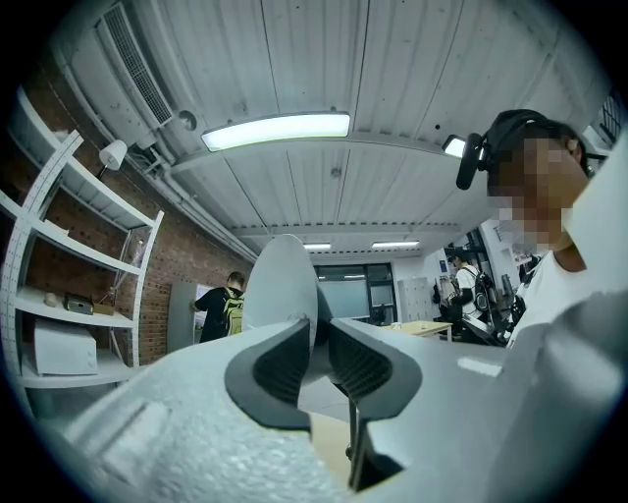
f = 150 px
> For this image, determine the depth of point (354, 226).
It's about 2.94 m away.
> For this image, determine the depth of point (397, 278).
It's about 4.26 m away.
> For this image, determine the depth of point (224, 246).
It's about 2.89 m away.
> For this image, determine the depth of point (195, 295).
It's about 1.44 m away.
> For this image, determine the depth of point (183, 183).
It's about 1.66 m away.
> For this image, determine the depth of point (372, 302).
It's about 4.26 m away.
